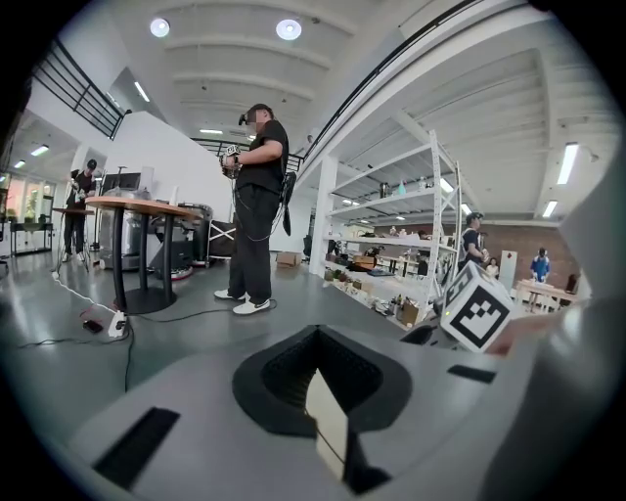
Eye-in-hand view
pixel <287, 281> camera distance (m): 2.12
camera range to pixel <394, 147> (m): 2.29
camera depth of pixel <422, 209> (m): 1.49
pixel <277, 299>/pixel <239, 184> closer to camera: pixel <239, 184>
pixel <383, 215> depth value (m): 2.13
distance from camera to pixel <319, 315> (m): 1.23
